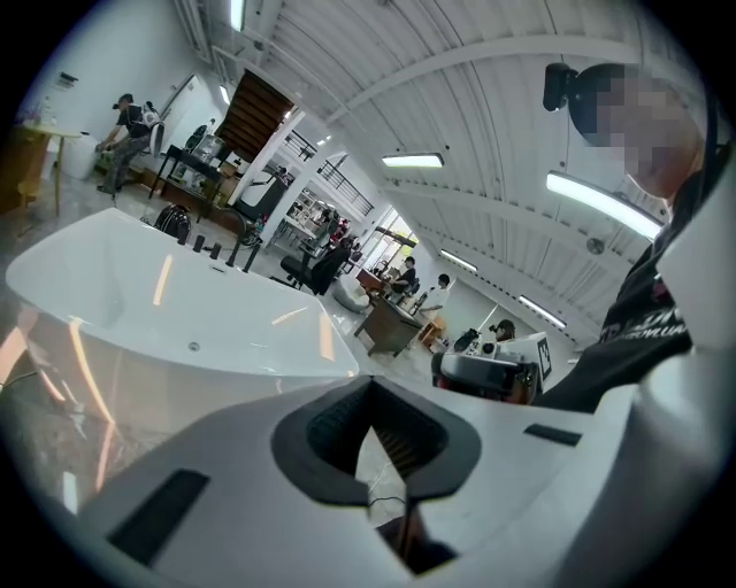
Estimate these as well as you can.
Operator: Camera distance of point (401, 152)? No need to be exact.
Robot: about 2.3 meters
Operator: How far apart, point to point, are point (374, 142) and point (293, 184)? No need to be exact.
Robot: about 1.6 meters
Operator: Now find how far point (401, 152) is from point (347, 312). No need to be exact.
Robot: about 2.9 meters
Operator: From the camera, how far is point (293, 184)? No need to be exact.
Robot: about 2.7 meters
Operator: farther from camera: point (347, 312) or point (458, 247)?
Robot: point (458, 247)
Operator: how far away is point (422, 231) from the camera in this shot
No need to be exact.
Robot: about 4.5 meters
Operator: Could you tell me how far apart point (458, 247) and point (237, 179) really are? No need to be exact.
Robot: about 5.1 meters
